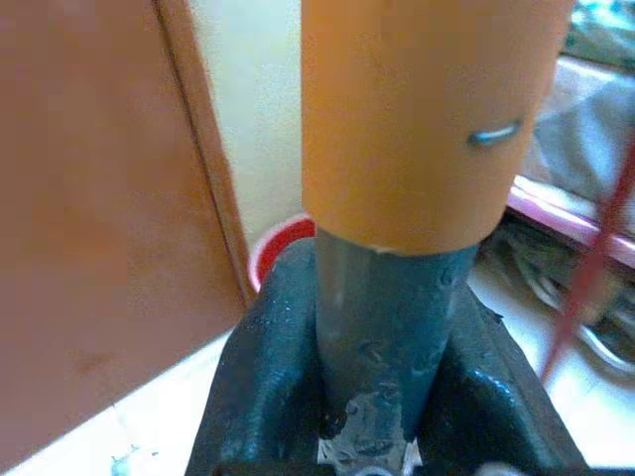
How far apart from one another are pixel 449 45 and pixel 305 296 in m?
0.043

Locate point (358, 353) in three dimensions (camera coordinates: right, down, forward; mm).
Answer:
(5, 16, 58)

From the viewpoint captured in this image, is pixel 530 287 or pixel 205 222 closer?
pixel 205 222

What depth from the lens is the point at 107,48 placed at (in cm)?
51.3

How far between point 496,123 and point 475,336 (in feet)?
0.109

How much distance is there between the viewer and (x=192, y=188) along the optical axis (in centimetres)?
71.0

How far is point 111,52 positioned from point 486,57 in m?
0.601

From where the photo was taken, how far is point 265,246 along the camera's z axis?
791 millimetres

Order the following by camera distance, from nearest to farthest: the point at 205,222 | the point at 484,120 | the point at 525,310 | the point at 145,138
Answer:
the point at 484,120 → the point at 145,138 → the point at 205,222 → the point at 525,310

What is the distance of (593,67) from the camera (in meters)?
0.625

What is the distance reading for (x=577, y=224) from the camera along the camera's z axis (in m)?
0.720

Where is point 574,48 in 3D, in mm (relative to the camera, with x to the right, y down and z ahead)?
(401, -303, 634)

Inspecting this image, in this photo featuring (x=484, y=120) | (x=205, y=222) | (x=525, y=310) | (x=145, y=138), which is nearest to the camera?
(x=484, y=120)

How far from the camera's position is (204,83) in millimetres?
611

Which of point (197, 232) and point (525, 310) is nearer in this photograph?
point (197, 232)

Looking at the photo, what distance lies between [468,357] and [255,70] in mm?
679

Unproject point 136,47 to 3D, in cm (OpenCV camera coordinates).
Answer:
(-24.7, -25.6, 53.2)

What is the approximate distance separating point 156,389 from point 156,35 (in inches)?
27.65

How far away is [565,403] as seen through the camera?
0.811 m

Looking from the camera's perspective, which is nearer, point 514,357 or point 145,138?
point 514,357

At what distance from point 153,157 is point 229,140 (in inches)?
5.23

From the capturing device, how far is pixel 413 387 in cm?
6.2

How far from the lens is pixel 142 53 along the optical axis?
0.541 metres
